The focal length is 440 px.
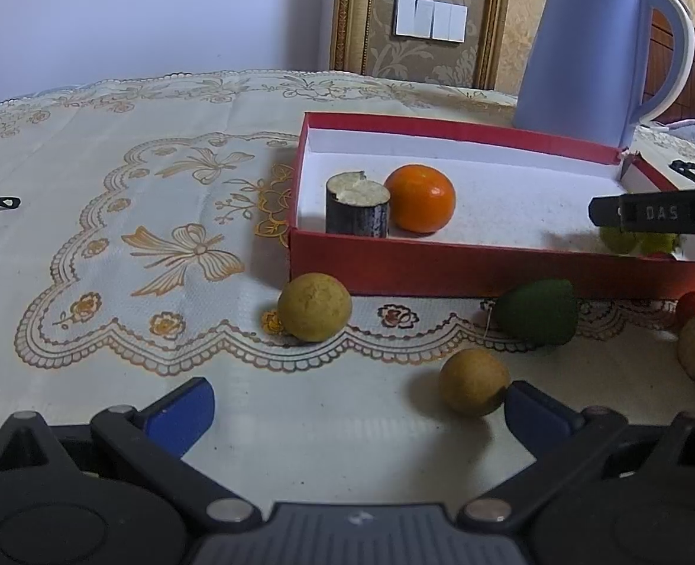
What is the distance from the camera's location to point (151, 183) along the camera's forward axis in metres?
0.290

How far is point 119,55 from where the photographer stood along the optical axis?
75.6cm

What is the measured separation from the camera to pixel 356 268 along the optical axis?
0.199 metres

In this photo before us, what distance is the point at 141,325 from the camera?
180mm

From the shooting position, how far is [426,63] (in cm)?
88.3

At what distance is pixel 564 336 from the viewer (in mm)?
178

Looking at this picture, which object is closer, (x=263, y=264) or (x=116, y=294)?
(x=116, y=294)

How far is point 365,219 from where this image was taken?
0.222 meters

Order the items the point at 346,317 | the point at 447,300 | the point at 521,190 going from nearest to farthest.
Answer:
the point at 346,317
the point at 447,300
the point at 521,190

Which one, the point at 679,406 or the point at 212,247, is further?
the point at 212,247

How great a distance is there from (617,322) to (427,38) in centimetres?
84.8

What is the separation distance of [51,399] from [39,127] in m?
0.421

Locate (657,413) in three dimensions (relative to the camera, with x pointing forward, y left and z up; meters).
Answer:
(0.158, -0.140, -0.060)

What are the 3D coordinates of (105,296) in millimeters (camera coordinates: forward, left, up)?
(192, 118, -7)

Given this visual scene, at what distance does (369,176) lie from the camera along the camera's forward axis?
1.040ft

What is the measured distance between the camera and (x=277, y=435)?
5.71 inches

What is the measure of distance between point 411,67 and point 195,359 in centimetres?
89.6

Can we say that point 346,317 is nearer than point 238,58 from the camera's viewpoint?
Yes

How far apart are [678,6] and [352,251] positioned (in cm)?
45.3

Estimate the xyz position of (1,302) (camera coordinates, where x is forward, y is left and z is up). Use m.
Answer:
(0.180, 0.183, -0.011)

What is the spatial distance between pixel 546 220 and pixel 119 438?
0.965ft

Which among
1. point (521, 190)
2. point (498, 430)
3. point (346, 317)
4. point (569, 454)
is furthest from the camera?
point (521, 190)

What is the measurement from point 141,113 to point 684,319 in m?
0.527
